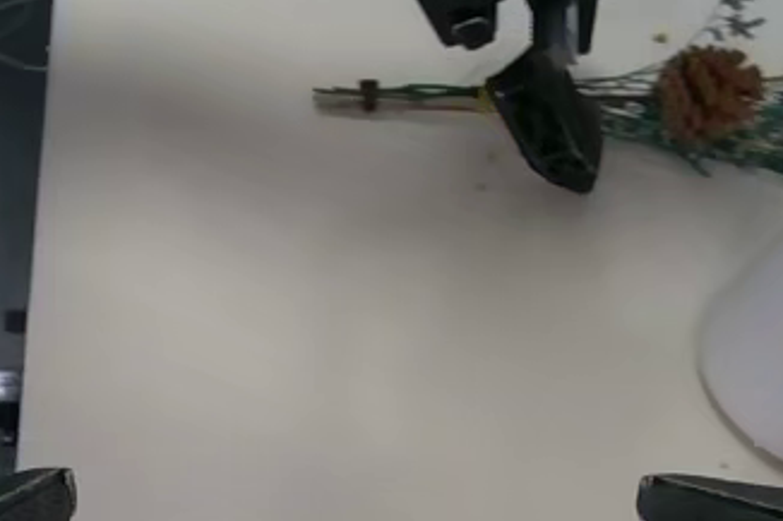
Input: Estimate the camera's range to the brown pine cone. I need it in inches. No need to be exact.
Output: 15 in, roughly.
